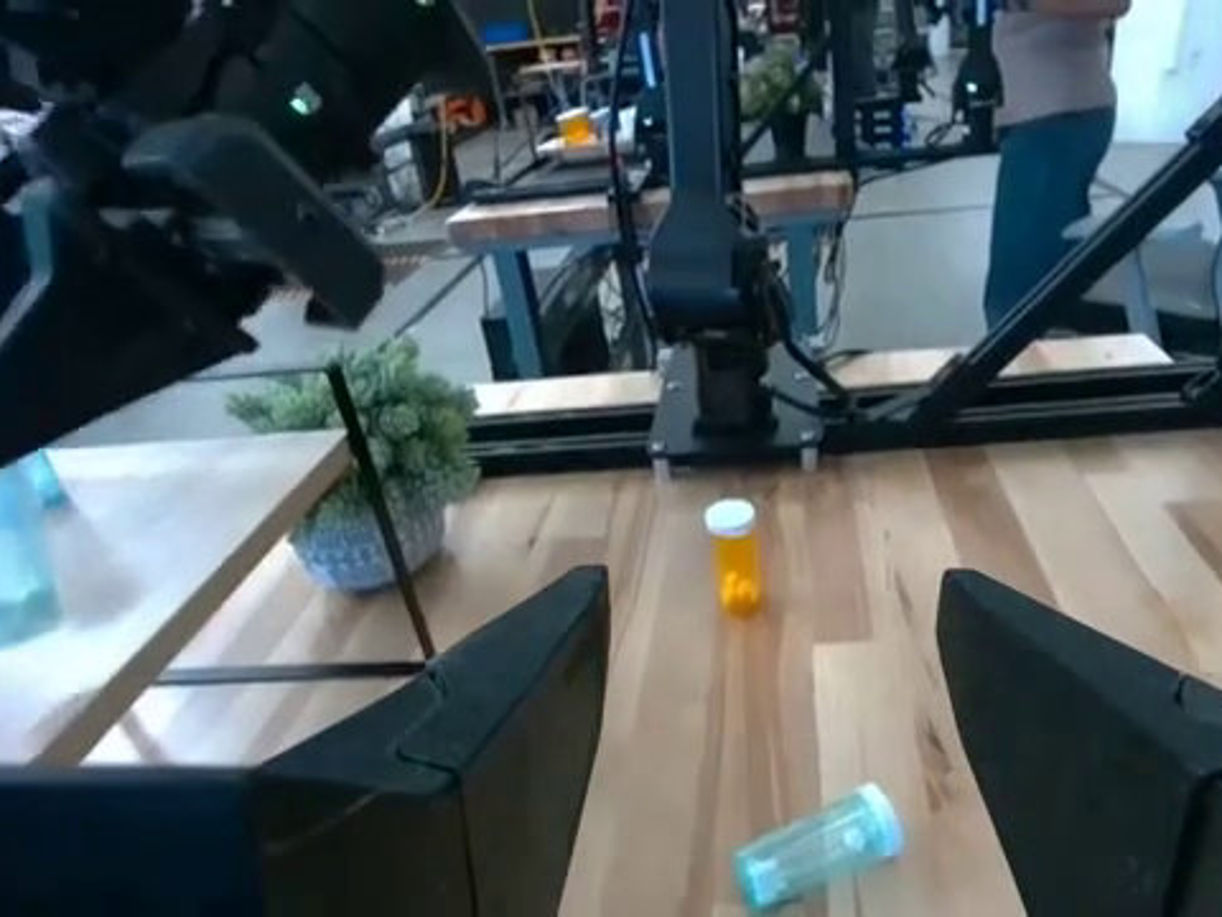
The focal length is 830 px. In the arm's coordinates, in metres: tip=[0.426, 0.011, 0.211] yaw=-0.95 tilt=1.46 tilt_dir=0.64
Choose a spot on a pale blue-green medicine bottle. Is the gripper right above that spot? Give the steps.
Pale blue-green medicine bottle: at (843, 839)
Where the gripper would land: below the picture
Gap right in the picture ≈ 0.014 m
Gap up in the picture ≈ 0.128 m
Picture right, in the arm's axes = (cos(yaw), sin(yaw)) = (cos(-0.95), sin(-0.95)) = (0.582, -0.813)
Picture up, in the arm's axes = (-sin(yaw), cos(yaw)) = (0.813, 0.582)
Move = gap right · picture right + gap up · picture up = 0.014 · (0.582, -0.813) + 0.128 · (0.813, 0.582) = (0.112, 0.063) m
New position = tip + move = (0.426, 0.011) + (0.112, 0.063) = (0.538, 0.074) m
Distance to move = √(0.112² + 0.063²) = 0.129 m
Lined up (within 0.02 m)? 0.129 ≥ 0.02, so no
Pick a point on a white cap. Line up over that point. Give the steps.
White cap: at (729, 518)
Where the gripper would land: below the picture
Gap right in the picture ≈ -0.024 m
Gap up in the picture ≈ 0.290 m
Picture right, in the arm's axes = (cos(yaw), sin(yaw)) = (cos(-0.95), sin(-0.95)) = (0.582, -0.813)
Picture up, in the arm's axes = (-sin(yaw), cos(yaw)) = (0.813, 0.582)
Move = gap right · picture right + gap up · picture up = -0.024 · (0.582, -0.813) + 0.290 · (0.813, 0.582) = (0.222, 0.188) m
New position = tip + move = (0.426, 0.011) + (0.222, 0.188) = (0.648, 0.199) m
Distance to move = √(0.222² + 0.188²) = 0.291 m
Lined up before the move (within 0.02 m)? 0.291 ≥ 0.02, so no
